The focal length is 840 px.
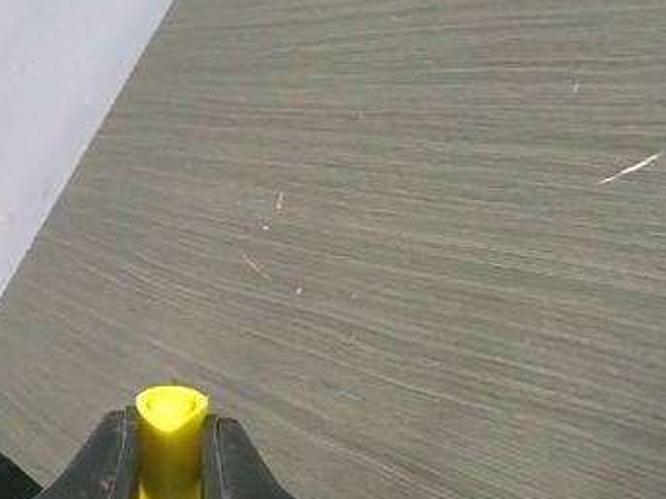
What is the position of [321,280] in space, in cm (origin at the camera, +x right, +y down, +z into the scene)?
(-0.7, 1.6, 42.6)

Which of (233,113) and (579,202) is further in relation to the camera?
(233,113)

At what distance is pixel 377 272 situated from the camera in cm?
40.7

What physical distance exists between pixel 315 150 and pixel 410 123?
0.06 meters

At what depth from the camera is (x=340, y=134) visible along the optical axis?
0.47 meters

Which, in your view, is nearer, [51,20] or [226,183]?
[226,183]

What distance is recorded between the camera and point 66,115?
0.69m

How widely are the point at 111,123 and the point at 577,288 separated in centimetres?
41.6

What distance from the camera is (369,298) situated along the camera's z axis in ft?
1.32

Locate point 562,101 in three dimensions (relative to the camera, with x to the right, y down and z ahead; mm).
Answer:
(97, -63, 399)

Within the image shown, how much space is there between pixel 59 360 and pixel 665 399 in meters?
0.37

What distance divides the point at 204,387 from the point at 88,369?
0.352 ft

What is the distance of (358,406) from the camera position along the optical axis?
37.3cm

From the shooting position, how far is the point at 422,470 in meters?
0.34

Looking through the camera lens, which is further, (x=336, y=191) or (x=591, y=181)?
(x=336, y=191)

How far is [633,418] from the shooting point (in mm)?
305

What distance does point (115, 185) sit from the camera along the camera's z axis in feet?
1.94

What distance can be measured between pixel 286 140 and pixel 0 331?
263mm

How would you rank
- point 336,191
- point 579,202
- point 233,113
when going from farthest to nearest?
point 233,113, point 336,191, point 579,202

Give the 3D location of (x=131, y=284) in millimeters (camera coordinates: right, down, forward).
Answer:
(-128, 22, 520)

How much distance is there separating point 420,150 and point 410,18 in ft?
0.32

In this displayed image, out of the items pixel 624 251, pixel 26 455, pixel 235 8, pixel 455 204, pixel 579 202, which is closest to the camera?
pixel 624 251

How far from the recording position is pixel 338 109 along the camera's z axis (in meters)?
0.49
